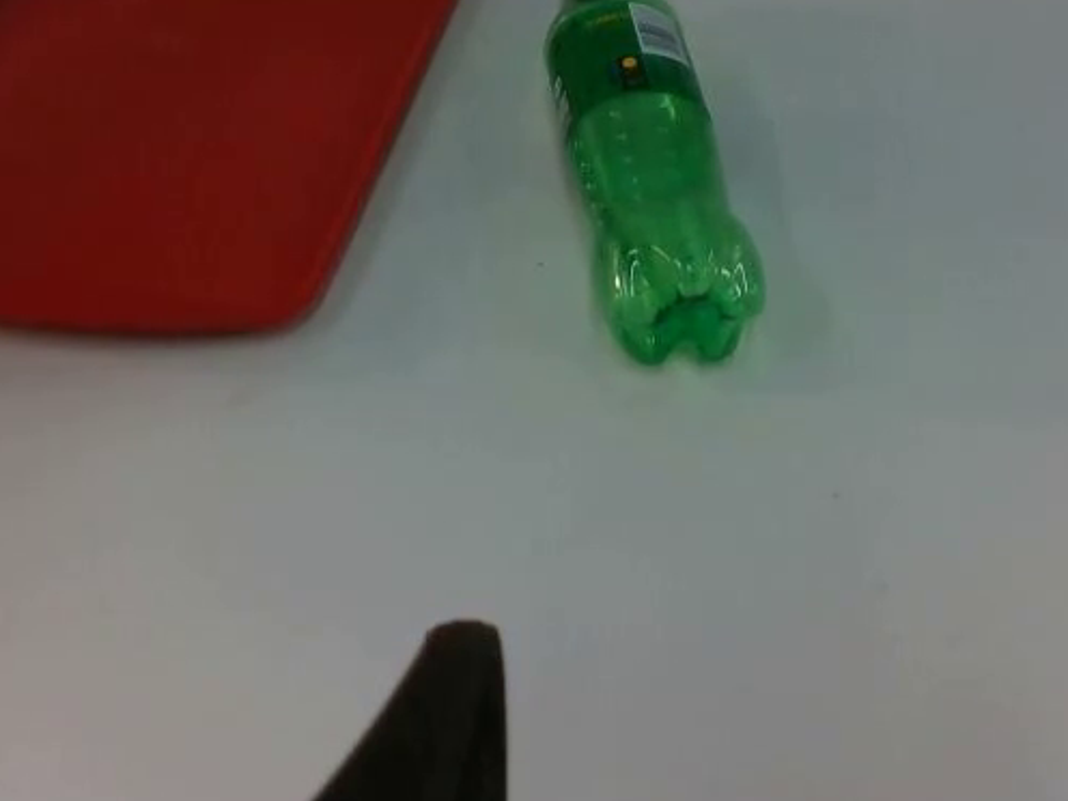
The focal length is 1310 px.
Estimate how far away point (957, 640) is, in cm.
42.0
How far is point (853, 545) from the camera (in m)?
0.443
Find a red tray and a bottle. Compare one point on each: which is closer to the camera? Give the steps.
Red tray: at (145, 82), depth ≈ 60.5 cm
Bottle: at (677, 261), depth ≈ 46.6 cm
Depths: 46.6 < 60.5
Closer to the camera: bottle
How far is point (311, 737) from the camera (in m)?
0.405
